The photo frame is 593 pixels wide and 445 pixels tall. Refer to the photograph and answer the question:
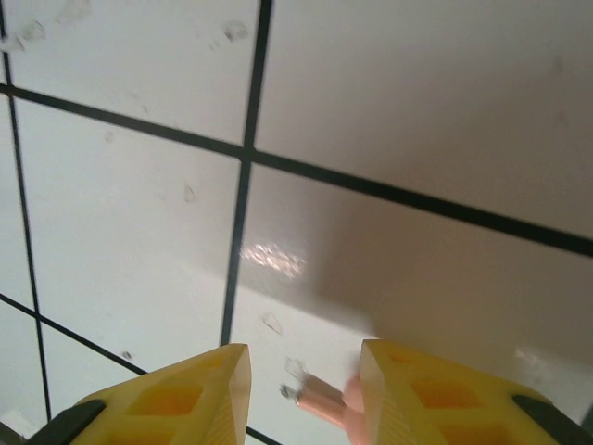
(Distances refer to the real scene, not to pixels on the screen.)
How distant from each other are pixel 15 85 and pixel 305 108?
0.368ft

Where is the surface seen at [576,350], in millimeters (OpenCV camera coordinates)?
(64, 28, 83)

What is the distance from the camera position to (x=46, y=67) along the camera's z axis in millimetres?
121

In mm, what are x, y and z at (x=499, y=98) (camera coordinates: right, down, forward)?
(42, -26, 75)

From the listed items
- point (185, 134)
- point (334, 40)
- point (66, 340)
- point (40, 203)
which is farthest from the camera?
point (66, 340)

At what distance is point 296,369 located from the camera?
0.383 feet

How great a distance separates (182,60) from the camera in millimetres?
101

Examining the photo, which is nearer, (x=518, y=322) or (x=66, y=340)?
(x=518, y=322)

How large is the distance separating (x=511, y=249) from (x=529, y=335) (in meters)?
0.022

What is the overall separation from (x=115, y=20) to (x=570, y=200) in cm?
12.6

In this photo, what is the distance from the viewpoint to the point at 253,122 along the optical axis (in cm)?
9.8

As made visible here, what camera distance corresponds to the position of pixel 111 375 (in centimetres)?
16.0

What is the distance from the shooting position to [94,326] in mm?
154

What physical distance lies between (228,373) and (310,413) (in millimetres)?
60

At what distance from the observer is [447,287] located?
0.090 metres

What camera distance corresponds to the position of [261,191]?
10.3cm

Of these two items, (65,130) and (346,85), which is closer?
(346,85)

